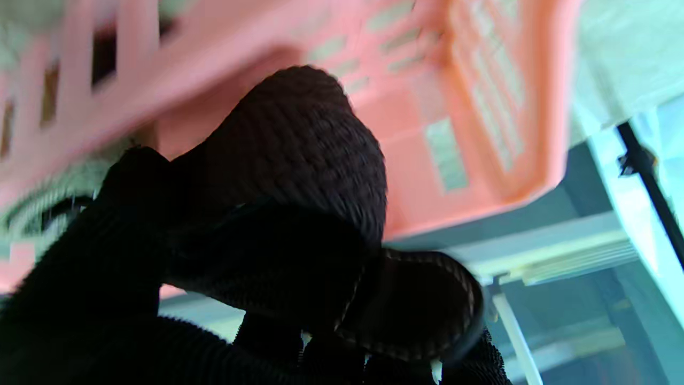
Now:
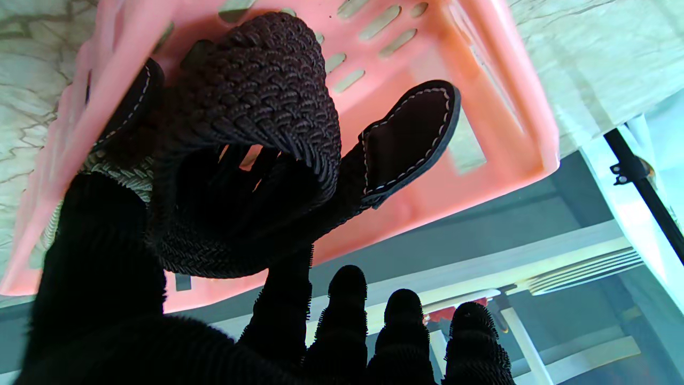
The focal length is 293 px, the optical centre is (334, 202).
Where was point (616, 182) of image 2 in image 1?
[622, 172]
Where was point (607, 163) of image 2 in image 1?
[614, 154]
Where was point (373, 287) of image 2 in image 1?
hidden
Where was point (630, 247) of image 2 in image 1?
[627, 239]
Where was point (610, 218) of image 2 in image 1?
[609, 209]
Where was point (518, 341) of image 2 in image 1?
[505, 326]
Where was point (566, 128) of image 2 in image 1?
[577, 117]
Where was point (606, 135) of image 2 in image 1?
[619, 126]
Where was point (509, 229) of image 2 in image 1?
[507, 217]
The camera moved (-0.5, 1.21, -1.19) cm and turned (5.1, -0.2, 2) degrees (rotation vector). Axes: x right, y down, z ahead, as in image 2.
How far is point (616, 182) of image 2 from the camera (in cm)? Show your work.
Match in image 1: (622, 172)
Lens distortion: small
Without the rotation = (622, 172) rotated by (-5.1, 0.2, -2) degrees = (621, 188)
Parallax in y = 188 - 182 = 6 px, too small to triangulate
Depth by eye ≈ 49.3 cm
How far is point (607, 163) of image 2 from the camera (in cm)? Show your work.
Match in image 1: (614, 154)
Lens distortion: small
Without the rotation = (614, 154) rotated by (-5.1, 0.2, -2) degrees = (611, 171)
Parallax in y = 171 - 163 = 8 px, too small to triangulate
Depth by eye ≈ 51.8 cm
